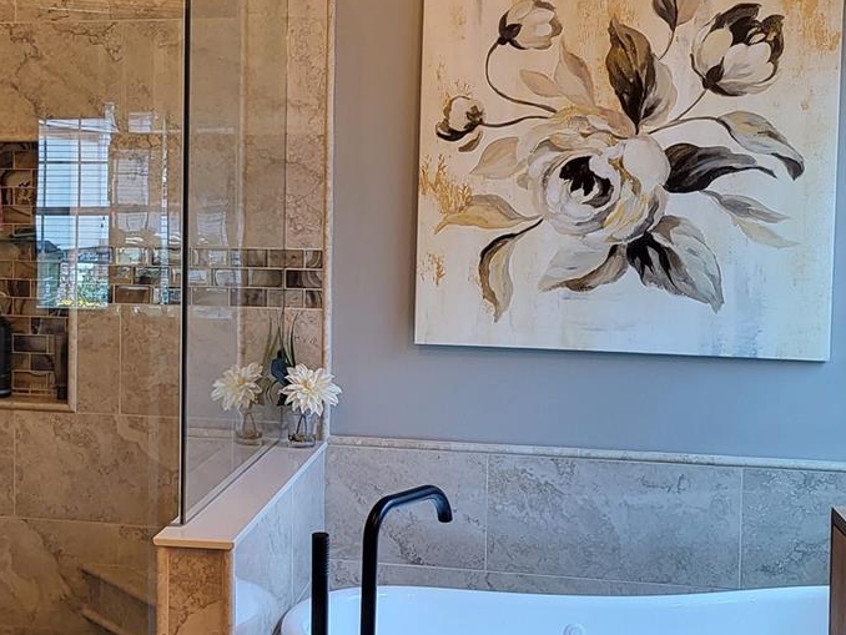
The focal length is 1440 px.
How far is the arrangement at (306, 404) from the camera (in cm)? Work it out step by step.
Endpoints: (301, 364), (301, 444)
Actual size ≈ 19.4 cm
Apparent size = 444 - 364 = 80 px
Distance = focal length × actual size / apparent size = 1440 × 19.4 / 80 = 349.2 cm
